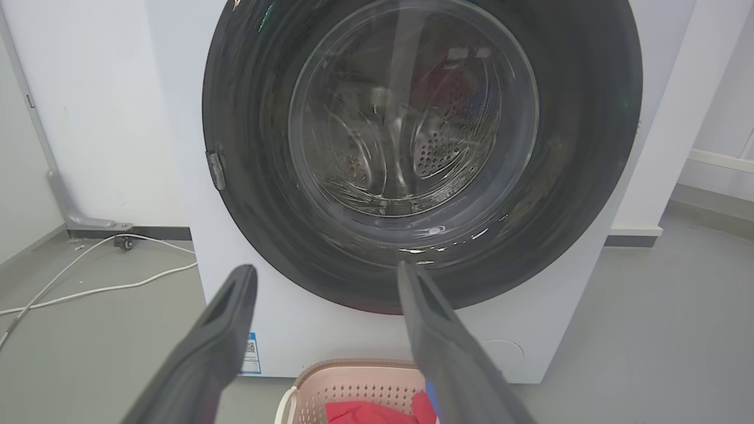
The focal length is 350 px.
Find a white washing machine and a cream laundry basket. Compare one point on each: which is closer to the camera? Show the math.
White washing machine: pixel (405, 130), depth ~ 48.5 cm
Cream laundry basket: pixel (383, 382), depth ~ 56.6 cm
Depths: 48.5 < 56.6
Answer: white washing machine
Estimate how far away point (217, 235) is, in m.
0.520
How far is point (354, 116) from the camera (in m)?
0.475
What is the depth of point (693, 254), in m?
1.121
